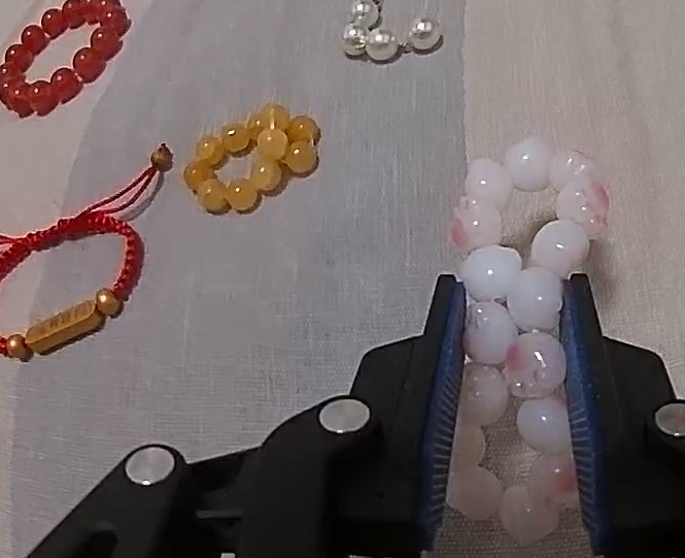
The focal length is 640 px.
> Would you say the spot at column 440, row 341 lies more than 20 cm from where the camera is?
no
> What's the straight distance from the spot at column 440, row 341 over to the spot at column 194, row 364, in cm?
10.1
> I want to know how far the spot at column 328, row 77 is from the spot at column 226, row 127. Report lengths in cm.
4.0
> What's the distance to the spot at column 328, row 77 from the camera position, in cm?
21.6
